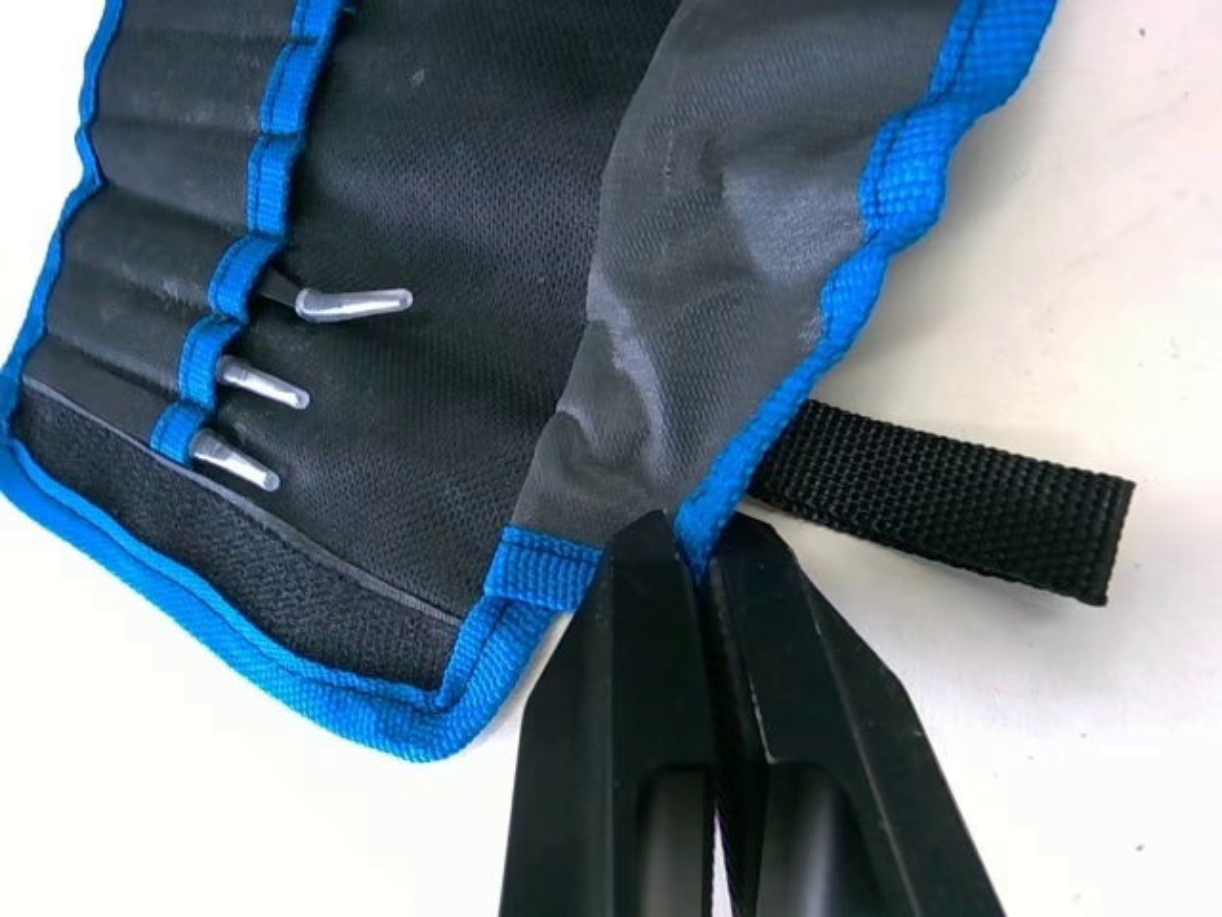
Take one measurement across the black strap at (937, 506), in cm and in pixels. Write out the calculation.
True size ≈ 1.5 cm
Endpoints: (924, 558), (956, 440)
Apparent size = √((956 − 924)² + (558 − 440)²) = 122 px
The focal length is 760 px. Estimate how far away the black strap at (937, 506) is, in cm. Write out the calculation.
Depth = focal length × true size ÷ apparent size = 760 × 1.5 ÷ 122 = 9.3 cm
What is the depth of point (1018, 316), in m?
0.097
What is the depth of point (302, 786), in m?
0.132
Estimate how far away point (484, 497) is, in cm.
11.7
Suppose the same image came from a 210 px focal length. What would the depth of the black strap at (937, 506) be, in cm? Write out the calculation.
Depth = focal length × true size ÷ apparent size = 210 × 1.5 ÷ 122 = 2.6 cm
